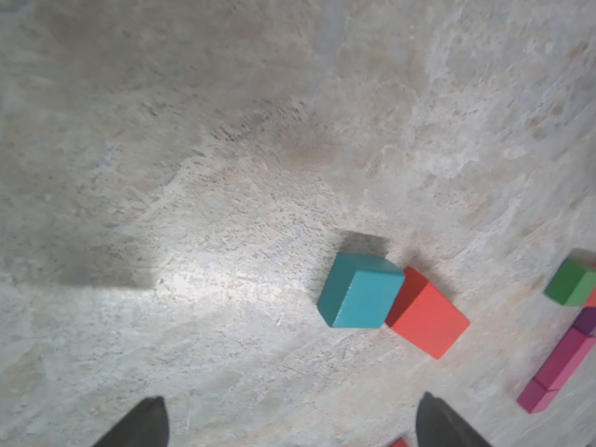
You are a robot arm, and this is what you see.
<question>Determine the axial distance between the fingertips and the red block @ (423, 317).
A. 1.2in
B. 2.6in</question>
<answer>B</answer>
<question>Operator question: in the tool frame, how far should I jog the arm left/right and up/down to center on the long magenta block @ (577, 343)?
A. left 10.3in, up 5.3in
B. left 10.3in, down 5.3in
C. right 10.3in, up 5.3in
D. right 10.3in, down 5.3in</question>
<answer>D</answer>
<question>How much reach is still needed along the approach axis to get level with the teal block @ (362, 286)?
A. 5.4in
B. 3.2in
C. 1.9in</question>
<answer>C</answer>
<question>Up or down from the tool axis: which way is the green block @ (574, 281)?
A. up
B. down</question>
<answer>B</answer>
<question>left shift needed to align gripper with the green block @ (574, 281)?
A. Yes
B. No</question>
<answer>B</answer>
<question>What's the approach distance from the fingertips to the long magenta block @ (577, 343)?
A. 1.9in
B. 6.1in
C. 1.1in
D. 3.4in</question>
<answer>B</answer>
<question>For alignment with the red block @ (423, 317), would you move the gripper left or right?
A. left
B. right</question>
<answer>B</answer>
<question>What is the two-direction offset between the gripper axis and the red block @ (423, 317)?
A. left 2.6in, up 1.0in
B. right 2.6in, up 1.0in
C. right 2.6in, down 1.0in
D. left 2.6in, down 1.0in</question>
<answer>C</answer>
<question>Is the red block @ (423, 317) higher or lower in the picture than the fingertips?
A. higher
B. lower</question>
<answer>A</answer>
